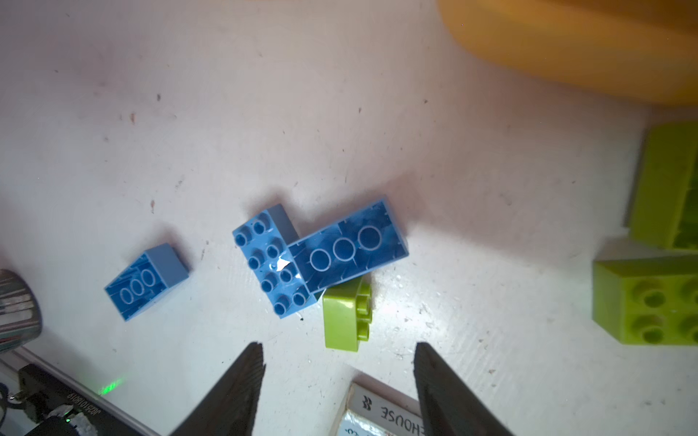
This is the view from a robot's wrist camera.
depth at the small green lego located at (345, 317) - 0.136 meters
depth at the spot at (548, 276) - 0.133 meters
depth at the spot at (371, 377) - 0.176 meters
